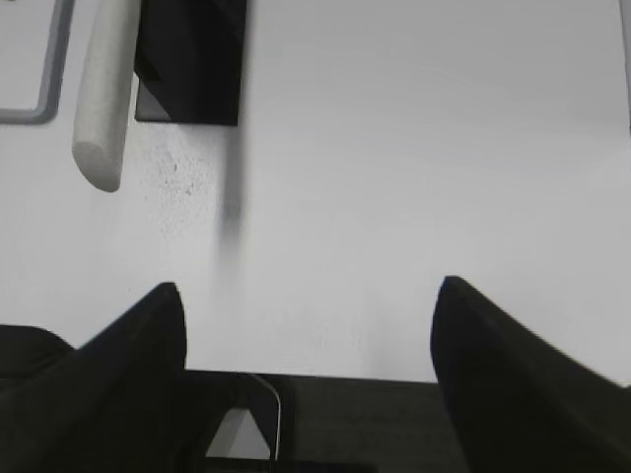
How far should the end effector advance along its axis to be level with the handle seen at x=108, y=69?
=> 5.4 inches from the fingertips.
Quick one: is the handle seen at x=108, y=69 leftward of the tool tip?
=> Yes
